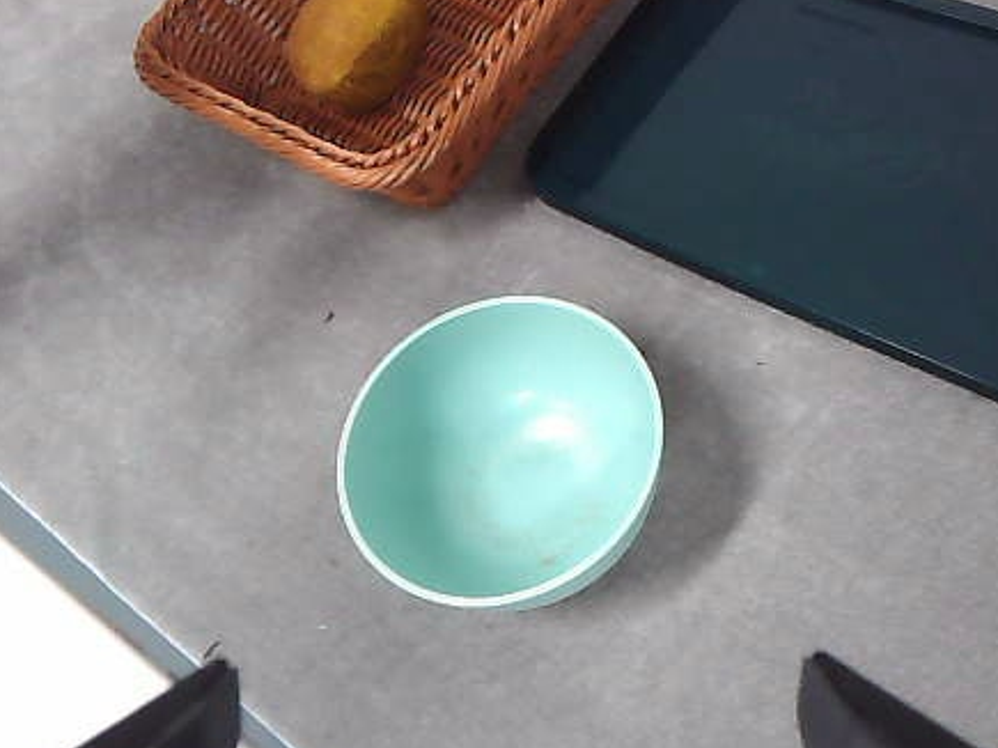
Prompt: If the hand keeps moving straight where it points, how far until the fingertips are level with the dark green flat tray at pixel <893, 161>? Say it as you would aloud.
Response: Thirteen inches.

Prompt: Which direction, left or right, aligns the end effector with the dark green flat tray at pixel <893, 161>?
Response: Right.

